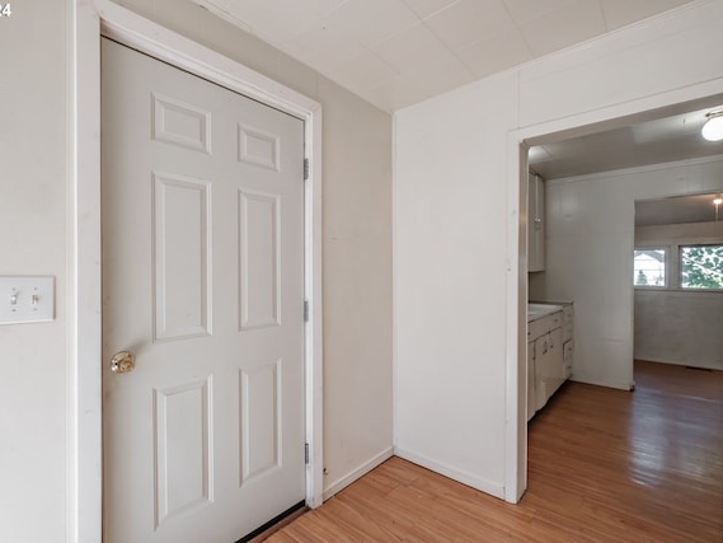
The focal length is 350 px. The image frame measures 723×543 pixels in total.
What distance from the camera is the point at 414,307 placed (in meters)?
2.42

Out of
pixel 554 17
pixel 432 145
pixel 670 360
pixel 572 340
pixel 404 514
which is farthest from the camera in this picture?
pixel 670 360

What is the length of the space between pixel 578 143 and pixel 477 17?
212cm

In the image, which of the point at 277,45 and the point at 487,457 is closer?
the point at 277,45

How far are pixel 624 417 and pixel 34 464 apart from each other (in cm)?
400

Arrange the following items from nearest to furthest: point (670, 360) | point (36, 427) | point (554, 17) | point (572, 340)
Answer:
point (36, 427) < point (554, 17) < point (572, 340) < point (670, 360)

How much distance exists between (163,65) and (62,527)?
66.1 inches

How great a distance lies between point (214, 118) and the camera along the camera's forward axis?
1515 mm

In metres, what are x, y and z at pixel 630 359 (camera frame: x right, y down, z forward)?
(2.97, 0.97, 3.83)

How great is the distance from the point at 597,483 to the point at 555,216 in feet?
10.5

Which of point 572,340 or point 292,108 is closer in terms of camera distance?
point 292,108

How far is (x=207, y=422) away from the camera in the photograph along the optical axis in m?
1.51

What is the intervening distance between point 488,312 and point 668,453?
1835 mm

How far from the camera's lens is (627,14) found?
1536mm

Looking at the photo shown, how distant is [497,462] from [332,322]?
128cm

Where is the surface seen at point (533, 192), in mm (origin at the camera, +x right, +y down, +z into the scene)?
(1915, -879, 3868)

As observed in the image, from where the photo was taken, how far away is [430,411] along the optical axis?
2.33 meters

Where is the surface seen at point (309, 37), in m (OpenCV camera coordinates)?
(-0.25, -1.13, 1.68)

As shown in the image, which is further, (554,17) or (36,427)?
(554,17)

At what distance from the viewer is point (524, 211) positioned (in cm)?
202

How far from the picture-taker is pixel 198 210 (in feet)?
4.84

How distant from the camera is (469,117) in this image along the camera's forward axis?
214 centimetres

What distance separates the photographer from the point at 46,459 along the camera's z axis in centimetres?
110
